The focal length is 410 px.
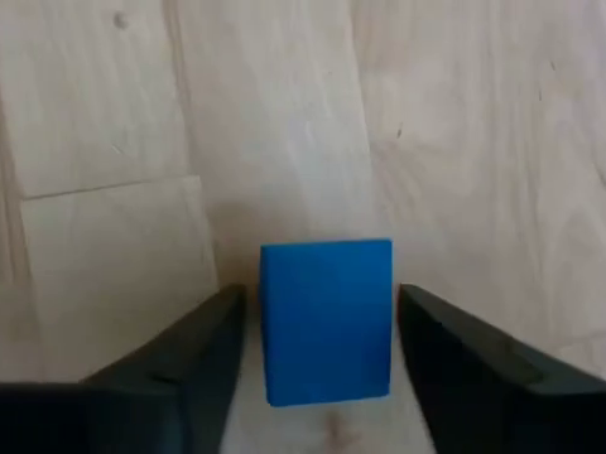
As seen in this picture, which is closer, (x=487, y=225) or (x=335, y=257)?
(x=335, y=257)

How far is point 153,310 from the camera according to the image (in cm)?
10.8

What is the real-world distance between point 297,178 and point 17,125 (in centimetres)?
7.5

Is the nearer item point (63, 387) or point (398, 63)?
point (63, 387)

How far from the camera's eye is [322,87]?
114mm

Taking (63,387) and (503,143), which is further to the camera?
(503,143)

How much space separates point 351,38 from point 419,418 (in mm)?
110

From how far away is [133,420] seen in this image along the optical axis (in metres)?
0.043

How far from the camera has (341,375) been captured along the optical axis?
92 millimetres

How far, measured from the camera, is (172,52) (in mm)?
108

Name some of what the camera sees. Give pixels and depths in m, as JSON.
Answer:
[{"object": "small blue block", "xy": [327, 320], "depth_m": 0.091}]

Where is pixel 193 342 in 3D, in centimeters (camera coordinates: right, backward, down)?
(-1.9, -7.0, 2.0)

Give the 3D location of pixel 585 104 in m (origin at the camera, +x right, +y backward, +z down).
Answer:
(0.084, -0.126, -0.037)

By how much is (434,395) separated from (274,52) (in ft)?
0.308

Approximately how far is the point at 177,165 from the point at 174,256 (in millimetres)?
24

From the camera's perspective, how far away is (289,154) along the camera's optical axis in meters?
0.113

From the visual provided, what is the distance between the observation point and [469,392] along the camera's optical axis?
7.3 centimetres

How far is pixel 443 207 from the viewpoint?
0.120 m
